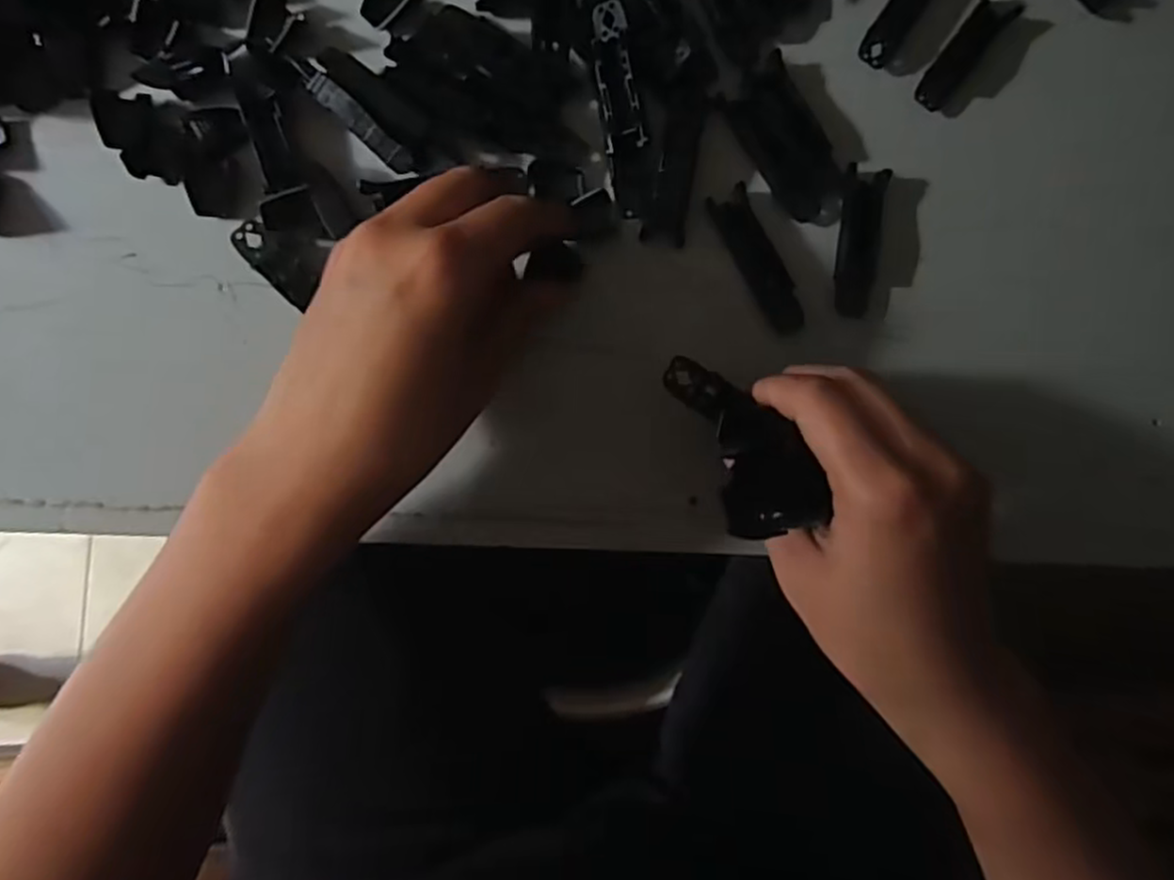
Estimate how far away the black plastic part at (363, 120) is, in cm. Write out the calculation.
Endpoints: (301, 64), (416, 171)
True size ≈ 6.1 cm
Apparent size = √((416 - 301)² + (171 - 64)²) = 157 px
Focal length ≈ 720 px
Distance from the camera = focal length · true size / apparent size = 720 · 6.1 / 157 = 28.0 cm
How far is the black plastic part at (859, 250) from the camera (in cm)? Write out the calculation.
Endpoints: (869, 171), (845, 317)
True size ≈ 6.3 cm
Apparent size = √((869 - 845)² + (317 - 171)²) = 148 px
Distance from the camera = focal length · true size / apparent size = 720 · 6.3 / 148 = 30.6 cm
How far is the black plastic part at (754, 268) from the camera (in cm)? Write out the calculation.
Endpoints: (726, 199), (795, 334)
True size ≈ 6.4 cm
Apparent size = √((795 - 726)² + (334 - 199)²) = 152 px
Distance from the camera = focal length · true size / apparent size = 720 · 6.4 / 152 = 30.3 cm
